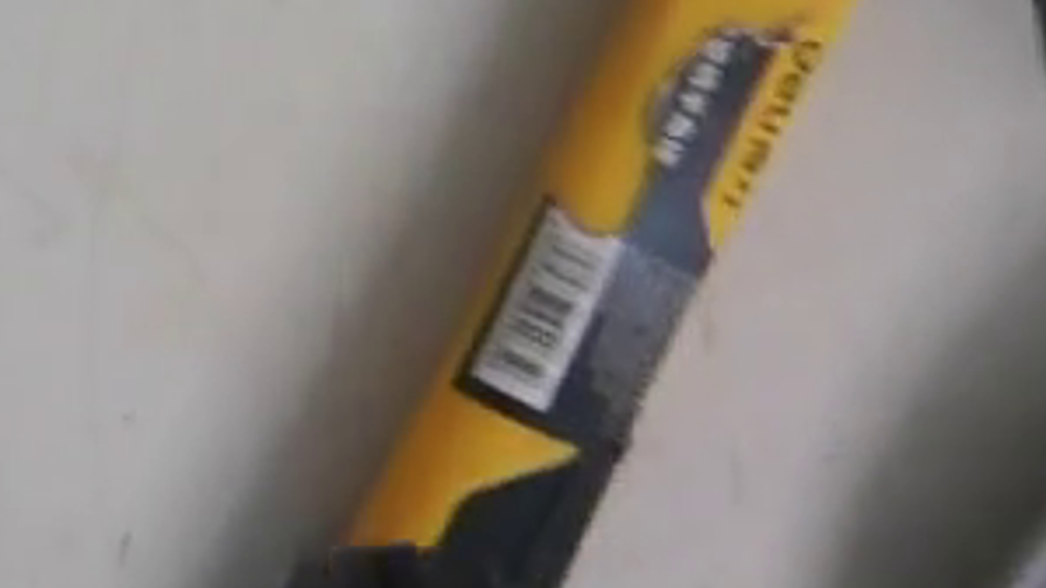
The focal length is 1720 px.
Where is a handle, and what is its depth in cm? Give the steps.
Location: (509, 453)
Edges: (534, 203), (693, 283)
Apparent size = √((693 - 534)² + (283 - 203)²) = 178 px
Actual size ≈ 2.2 cm
Distance = focal length · actual size / apparent size = 1720 · 2.2 / 178 = 21.3 cm
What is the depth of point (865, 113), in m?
0.23
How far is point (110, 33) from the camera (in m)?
0.21
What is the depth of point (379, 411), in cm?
22.4
